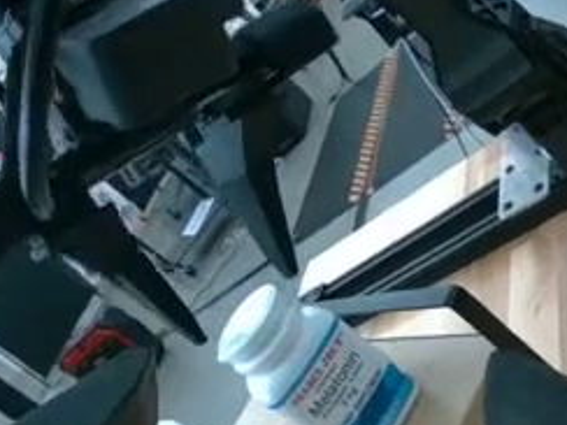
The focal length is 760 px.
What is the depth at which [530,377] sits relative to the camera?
0.309 feet

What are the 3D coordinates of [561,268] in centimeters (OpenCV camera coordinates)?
(20.6, 4.2, 56.6)

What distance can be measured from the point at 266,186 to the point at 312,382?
0.086 m

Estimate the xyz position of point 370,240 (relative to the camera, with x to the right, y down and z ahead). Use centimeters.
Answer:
(9.5, 3.2, 83.9)

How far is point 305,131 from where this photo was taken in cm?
440.2

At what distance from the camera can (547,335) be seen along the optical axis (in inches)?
20.78

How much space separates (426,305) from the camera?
324 millimetres

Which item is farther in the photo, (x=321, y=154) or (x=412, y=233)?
(x=321, y=154)

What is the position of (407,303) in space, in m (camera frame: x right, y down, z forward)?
(0.055, 0.040, 0.335)

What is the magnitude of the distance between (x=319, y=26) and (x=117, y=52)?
0.113 metres

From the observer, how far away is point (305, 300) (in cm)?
83.1

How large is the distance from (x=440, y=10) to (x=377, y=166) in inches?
105.65

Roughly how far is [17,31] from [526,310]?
0.424m

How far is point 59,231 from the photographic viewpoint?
0.949ft

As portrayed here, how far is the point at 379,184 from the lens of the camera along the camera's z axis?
3058 mm

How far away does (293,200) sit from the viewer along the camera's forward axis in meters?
3.756

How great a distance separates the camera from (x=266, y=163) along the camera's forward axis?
32.2 centimetres

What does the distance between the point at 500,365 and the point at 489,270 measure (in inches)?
21.76

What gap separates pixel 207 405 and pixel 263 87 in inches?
109.53

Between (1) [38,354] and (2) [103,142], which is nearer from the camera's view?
(2) [103,142]

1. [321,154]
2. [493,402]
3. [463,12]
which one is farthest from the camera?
[321,154]

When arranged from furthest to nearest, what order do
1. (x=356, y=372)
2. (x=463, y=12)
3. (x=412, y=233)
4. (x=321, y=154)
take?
(x=321, y=154) → (x=412, y=233) → (x=463, y=12) → (x=356, y=372)

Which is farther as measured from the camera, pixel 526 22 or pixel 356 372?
pixel 526 22
